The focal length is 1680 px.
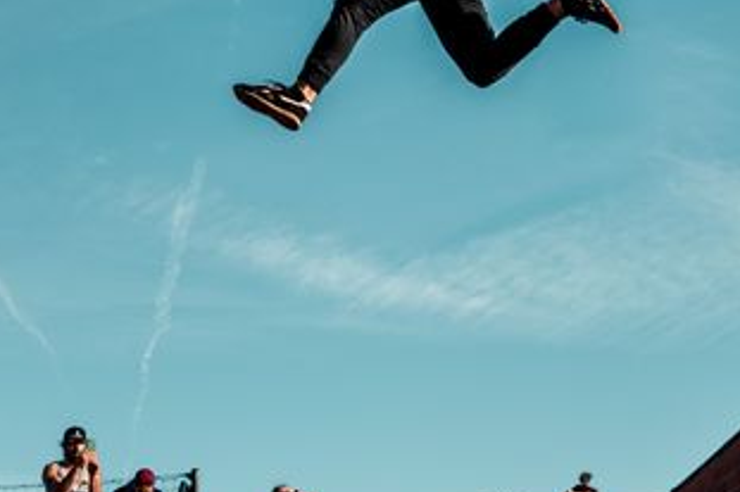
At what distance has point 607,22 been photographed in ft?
22.0

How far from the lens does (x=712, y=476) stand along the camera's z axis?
10.9 meters

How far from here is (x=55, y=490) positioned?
11921 millimetres

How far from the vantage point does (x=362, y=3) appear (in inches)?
245
